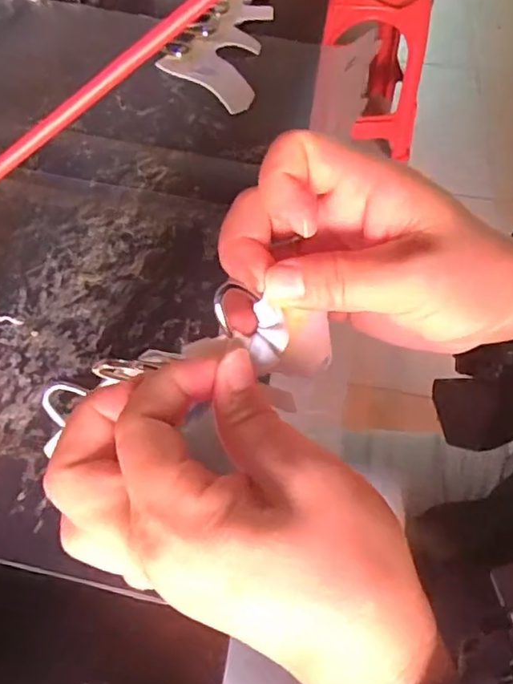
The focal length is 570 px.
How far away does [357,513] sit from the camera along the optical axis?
161mm

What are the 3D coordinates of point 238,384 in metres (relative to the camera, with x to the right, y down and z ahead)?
(-0.006, 0.014, 0.190)

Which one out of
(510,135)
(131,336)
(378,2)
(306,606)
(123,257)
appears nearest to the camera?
(306,606)

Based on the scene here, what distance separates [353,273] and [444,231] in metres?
0.04

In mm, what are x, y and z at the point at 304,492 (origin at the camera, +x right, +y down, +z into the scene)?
(13, 41, 160)

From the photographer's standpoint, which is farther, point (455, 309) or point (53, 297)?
point (53, 297)

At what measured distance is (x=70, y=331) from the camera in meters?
0.31

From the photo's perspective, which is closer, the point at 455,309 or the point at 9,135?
the point at 455,309

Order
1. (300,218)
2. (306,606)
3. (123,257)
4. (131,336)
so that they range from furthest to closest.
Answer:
(123,257)
(131,336)
(300,218)
(306,606)

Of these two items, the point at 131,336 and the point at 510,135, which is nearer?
the point at 131,336

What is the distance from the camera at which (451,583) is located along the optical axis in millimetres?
314

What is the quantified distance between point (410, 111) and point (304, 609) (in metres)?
1.52

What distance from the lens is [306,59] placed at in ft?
1.60

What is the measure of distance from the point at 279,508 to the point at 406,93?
4.943ft

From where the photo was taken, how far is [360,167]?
203mm

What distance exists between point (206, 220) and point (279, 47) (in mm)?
228

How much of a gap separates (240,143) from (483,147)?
1649 mm

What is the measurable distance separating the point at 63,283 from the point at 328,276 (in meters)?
0.19

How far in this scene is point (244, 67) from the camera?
0.49 metres

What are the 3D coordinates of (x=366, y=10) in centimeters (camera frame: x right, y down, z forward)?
(24.1, -72.3, 121.5)

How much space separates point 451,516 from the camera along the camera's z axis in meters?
0.33

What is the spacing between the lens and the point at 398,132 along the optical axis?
148.2 centimetres

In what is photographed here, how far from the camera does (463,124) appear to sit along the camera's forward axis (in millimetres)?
1804
